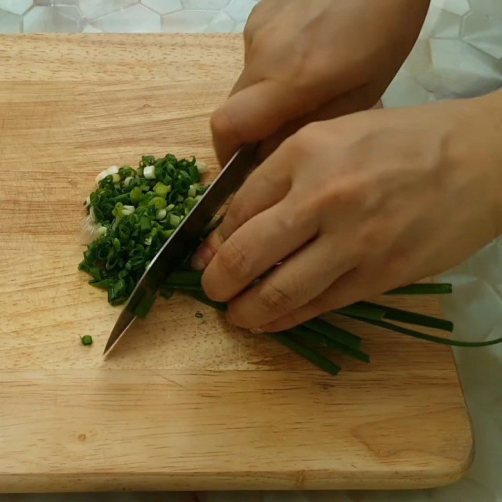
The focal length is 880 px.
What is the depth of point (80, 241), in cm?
50.1
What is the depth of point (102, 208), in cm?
49.9
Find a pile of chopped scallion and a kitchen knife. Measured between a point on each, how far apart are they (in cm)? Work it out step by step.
Pile of chopped scallion: at (137, 218), depth ~ 49.0 cm
Kitchen knife: at (184, 238), depth ~ 47.1 cm
Gap across the image ~ 3.0 cm
Depth gap = 49.0 - 47.1 = 1.9 cm
Distance = sqrt(gap across the image**2 + depth gap**2) = sqrt(3.0**2 + 1.9**2) = 3.6 cm
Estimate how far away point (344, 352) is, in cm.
47.4
